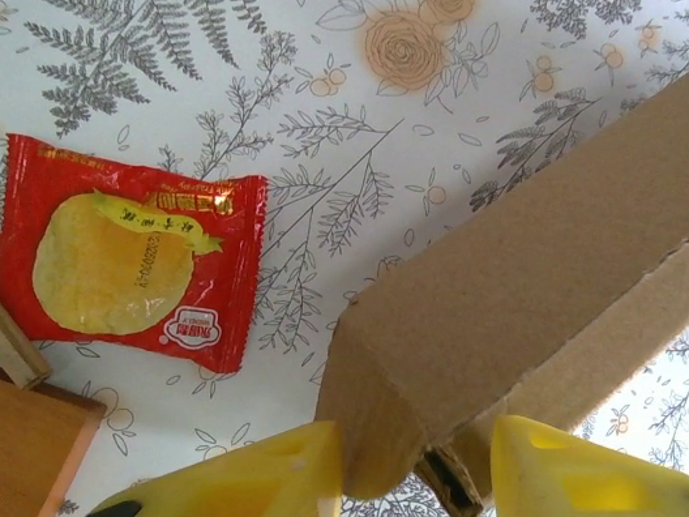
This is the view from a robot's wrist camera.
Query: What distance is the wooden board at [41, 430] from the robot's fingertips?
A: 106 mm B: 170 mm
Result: B
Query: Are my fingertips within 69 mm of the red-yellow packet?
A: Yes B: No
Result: B
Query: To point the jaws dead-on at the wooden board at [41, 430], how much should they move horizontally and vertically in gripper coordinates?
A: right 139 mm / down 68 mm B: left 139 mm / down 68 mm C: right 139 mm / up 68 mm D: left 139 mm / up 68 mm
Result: B
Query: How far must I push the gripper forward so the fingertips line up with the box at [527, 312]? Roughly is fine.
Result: 15 mm
